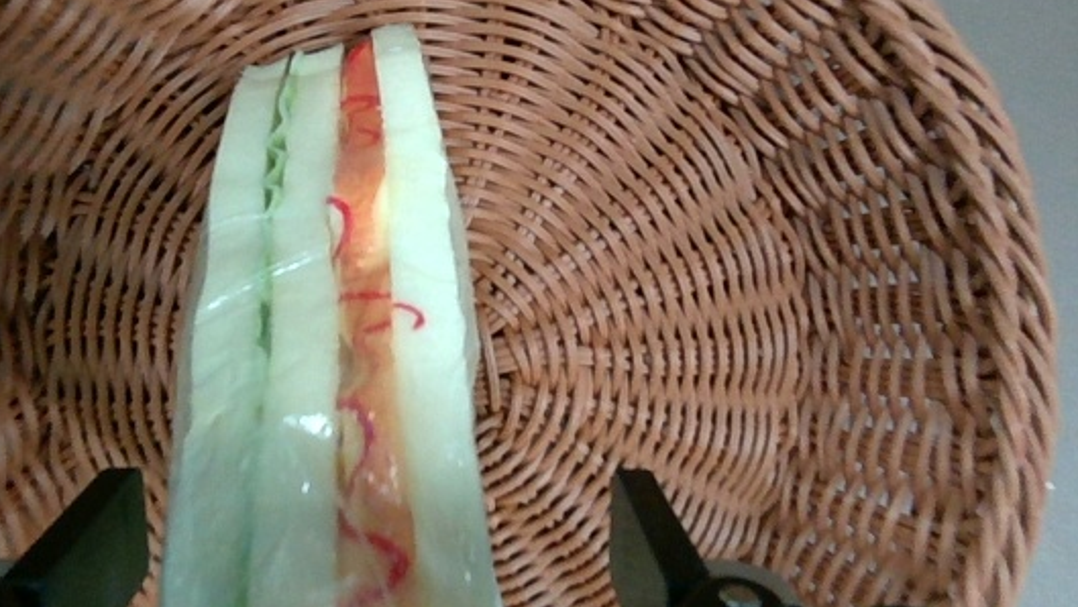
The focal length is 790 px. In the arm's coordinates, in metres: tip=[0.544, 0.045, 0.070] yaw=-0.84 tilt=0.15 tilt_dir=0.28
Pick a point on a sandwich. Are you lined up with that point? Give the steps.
Sandwich: pixel (339, 420)
Where the gripper would land: (384, 481)
Error right in the image ≈ -0.007 m
Error up in the image ≈ 0.022 m
Image right, in the arm's axes = (cos(yaw), sin(yaw)) = (cos(-0.84), sin(-0.84)) = (0.667, -0.745)
Image up, in the arm's axes = (-sin(yaw), cos(yaw)) = (0.745, 0.667)
Move = error right × image right + error up × image up = -0.007 × (0.667, -0.745) + 0.022 × (0.745, 0.667) = (0.012, 0.020) m
Goal = tip + move = (0.544, 0.045) + (0.012, 0.020) = (0.556, 0.065) m
Distance to move = √(0.012² + 0.020²) = 0.023 m
Lined up (within 0.02 m)? 0.023 ≥ 0.02, so no
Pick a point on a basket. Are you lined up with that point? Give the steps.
Basket: pixel (724, 137)
Where the gripper would land: (384, 481)
Error right in the image ≈ 0.096 m
Error up in the image ≈ 0.074 m
Image right, in the arm's axes = (cos(yaw), sin(yaw)) = (cos(-0.84), sin(-0.84)) = (0.667, -0.745)
Image up, in the arm's axes = (-sin(yaw), cos(yaw)) = (0.745, 0.667)
Move = error right × image right + error up × image up = 0.096 × (0.667, -0.745) + 0.074 × (0.745, 0.667) = (0.119, -0.022) m
Goal = tip + move = (0.544, 0.045) + (0.119, -0.022) = (0.663, 0.023) m
Distance to move = √(0.119² + (-0.022)²) = 0.121 m
Lined up (within 0.02 m)? 0.121 ≥ 0.02, so no
